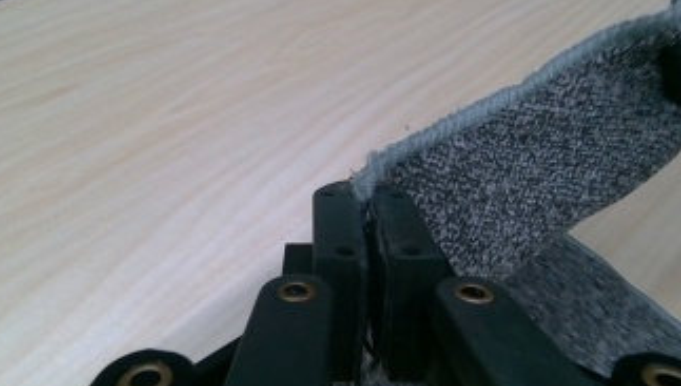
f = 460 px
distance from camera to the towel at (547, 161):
125 millimeters
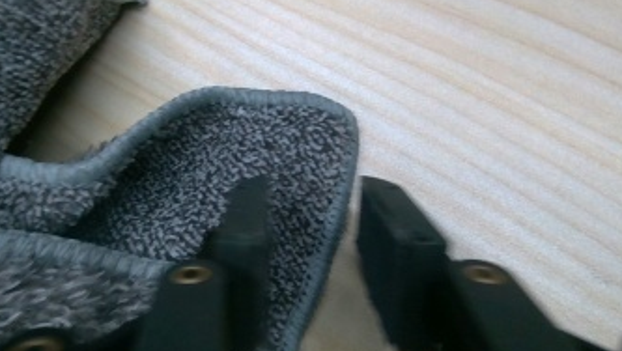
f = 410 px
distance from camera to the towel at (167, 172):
99 millimeters
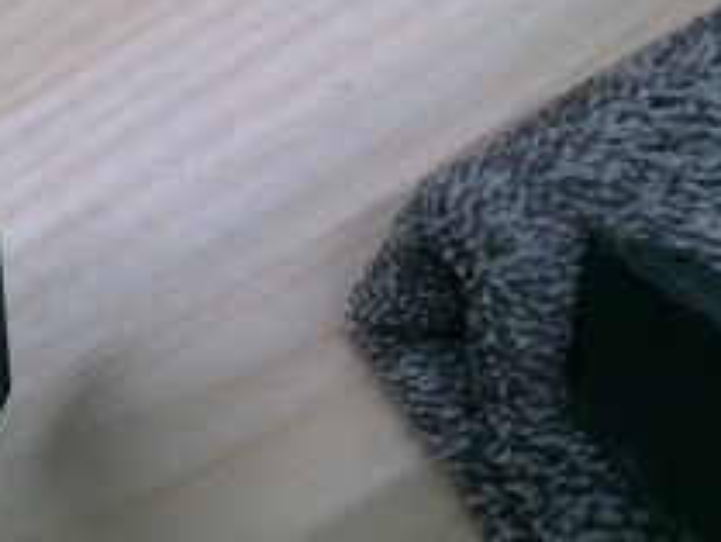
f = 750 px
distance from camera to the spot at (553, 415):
95 millimeters
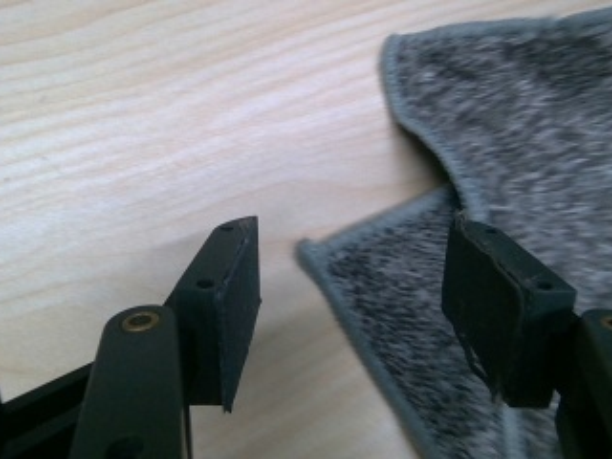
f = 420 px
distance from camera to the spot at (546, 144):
152 millimeters
